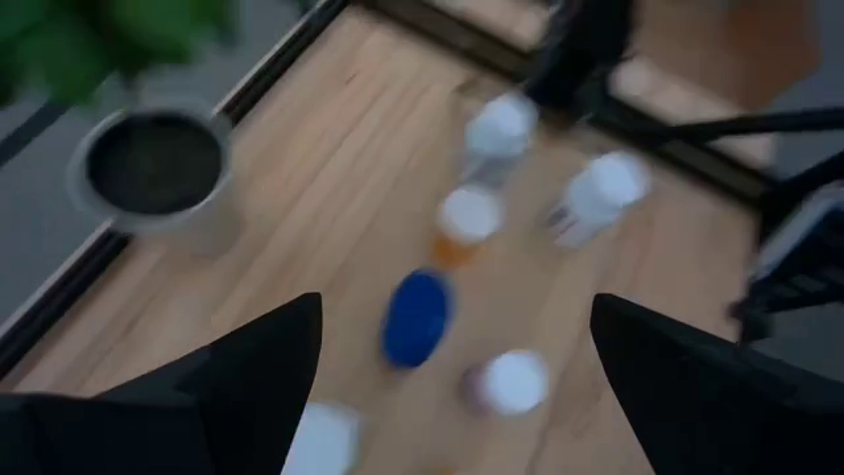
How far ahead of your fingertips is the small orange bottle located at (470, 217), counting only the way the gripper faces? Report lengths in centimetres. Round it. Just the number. 22
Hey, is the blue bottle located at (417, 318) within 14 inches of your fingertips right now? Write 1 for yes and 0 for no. 1
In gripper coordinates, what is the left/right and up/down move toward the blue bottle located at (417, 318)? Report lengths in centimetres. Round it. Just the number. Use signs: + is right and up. (-2, -8)
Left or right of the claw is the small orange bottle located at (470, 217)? right
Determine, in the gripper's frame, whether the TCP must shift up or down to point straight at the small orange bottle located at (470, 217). down
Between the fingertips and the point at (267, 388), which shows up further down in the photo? the point at (267, 388)
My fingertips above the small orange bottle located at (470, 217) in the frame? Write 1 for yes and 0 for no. 0
